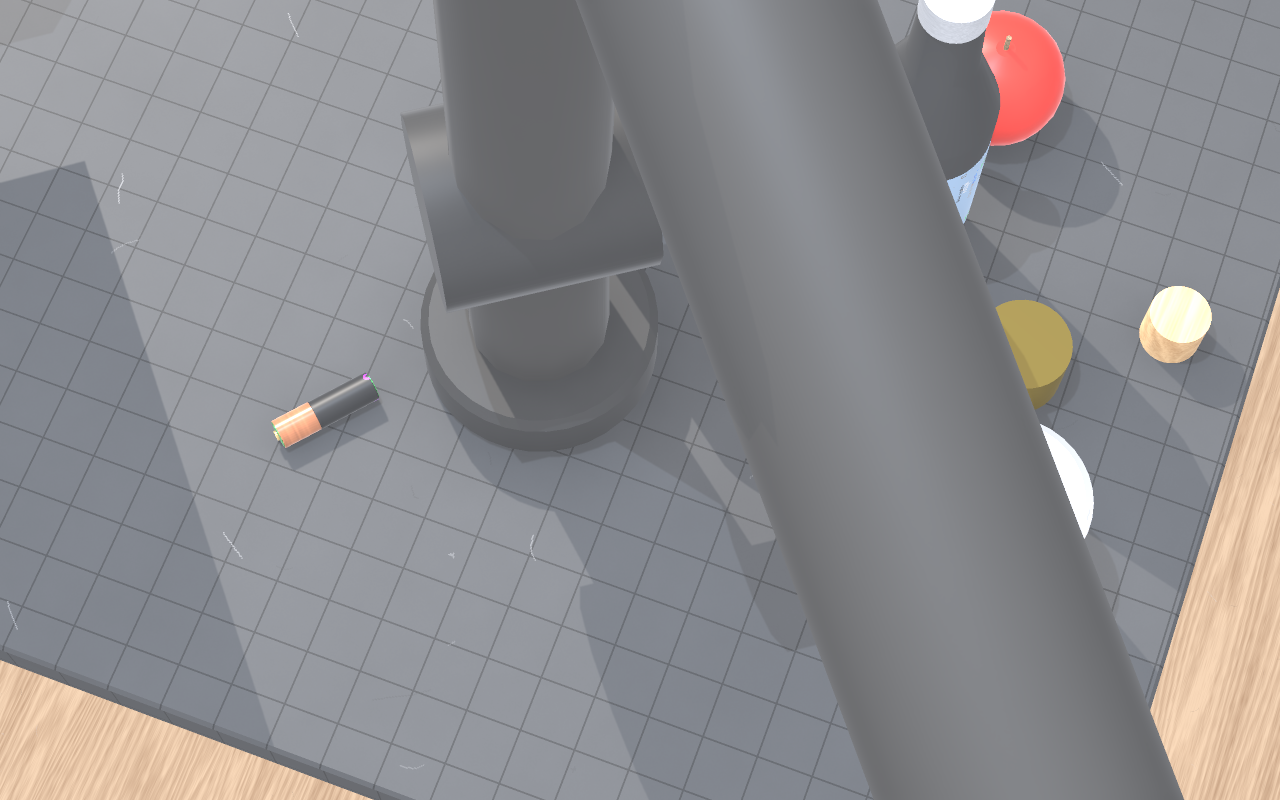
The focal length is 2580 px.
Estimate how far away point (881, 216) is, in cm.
55.4
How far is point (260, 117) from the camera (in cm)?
127.0
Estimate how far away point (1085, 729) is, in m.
0.546
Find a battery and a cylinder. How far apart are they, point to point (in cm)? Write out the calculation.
Battery: at (325, 410), depth ≈ 120.1 cm
Cylinder: at (1175, 324), depth ≈ 120.9 cm
Gap in the image plane ≈ 40.0 cm
Depth gap = 120.9 - 120.1 = 0.8 cm
Straight-line distance = √(gap in the image plane² + depth gap²) = √(40.0² + 0.8²) = 40.0 cm
